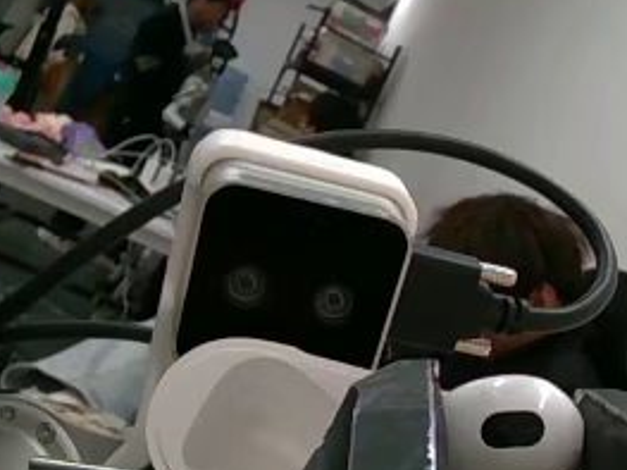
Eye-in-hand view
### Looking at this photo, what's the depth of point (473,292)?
around 8.1 inches

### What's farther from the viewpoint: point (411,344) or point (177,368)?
point (411,344)

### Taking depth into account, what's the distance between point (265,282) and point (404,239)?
around 1.1 inches

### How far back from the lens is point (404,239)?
around 7.2 inches

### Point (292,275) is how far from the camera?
around 7.1 inches

